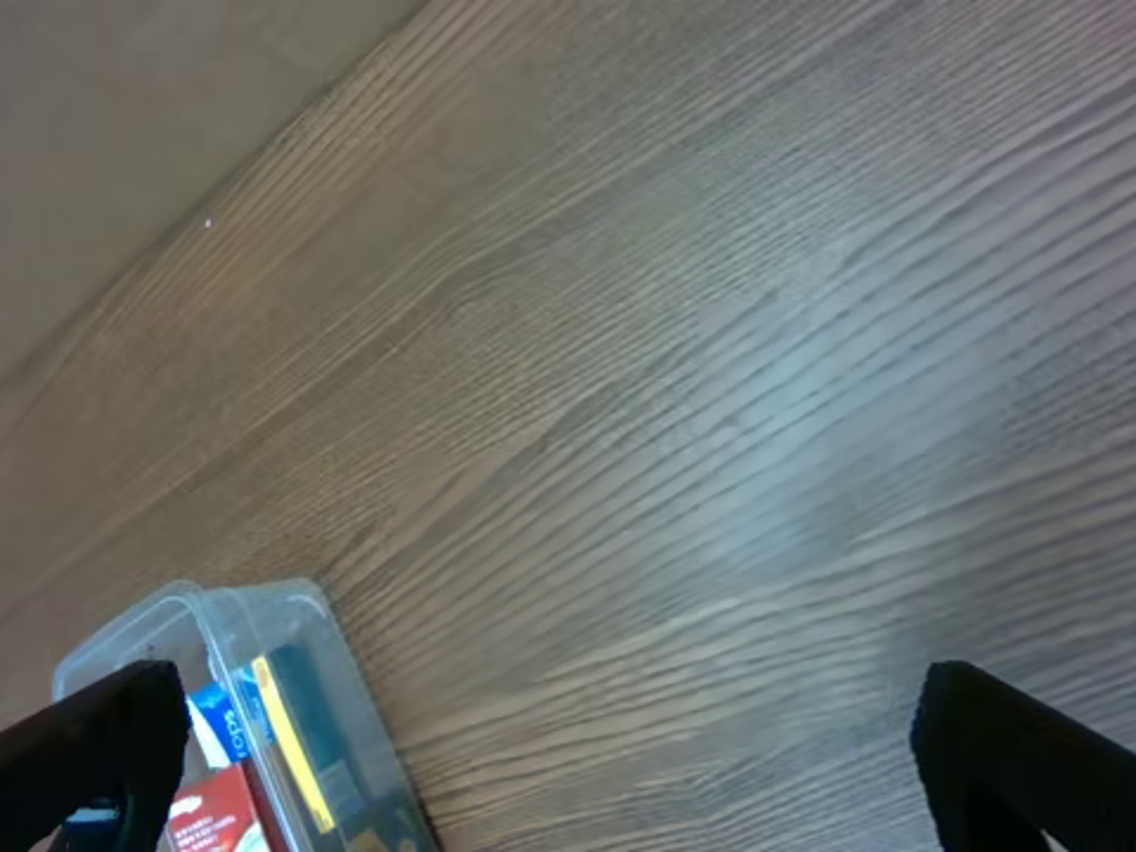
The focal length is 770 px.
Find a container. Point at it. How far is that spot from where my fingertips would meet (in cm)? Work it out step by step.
Where the fingertips would meet: pixel (538, 705), depth ~ 9.5 cm
Container: pixel (254, 635), depth ~ 41.3 cm
Forward = object depth - fingertip depth = 41.3 - 9.5 = 31.8 cm
Right of the fingertips ~ -15.4 cm
Down from the fingertips ~ 8.0 cm
Straight-line distance = sqrt(forward**2 + right**2 + down**2) = sqrt(31.8**2 + (-15.4)**2 + 8.0**2) = 36.2 cm
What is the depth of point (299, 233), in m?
0.484
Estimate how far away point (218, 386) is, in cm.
51.3
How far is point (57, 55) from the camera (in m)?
0.390
